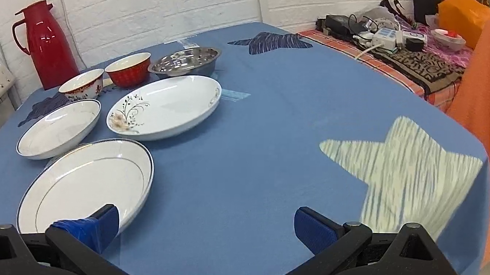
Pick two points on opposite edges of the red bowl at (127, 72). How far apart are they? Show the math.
True size ≈ 8.7 cm
Edges: (110, 78), (149, 64)
Size in pixels = √((149 - 110)² + (78 - 64)²) = 41 px
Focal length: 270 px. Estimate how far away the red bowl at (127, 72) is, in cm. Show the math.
Depth = focal length · true size / size in pixels = 270 · 8.7 / 41 = 57.3 cm
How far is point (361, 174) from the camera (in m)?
0.246
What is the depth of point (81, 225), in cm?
9.3
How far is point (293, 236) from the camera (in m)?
0.210
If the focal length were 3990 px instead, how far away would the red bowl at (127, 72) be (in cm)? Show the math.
Depth = focal length · true size / size in pixels = 3990 · 8.7 / 41 = 846.7 cm
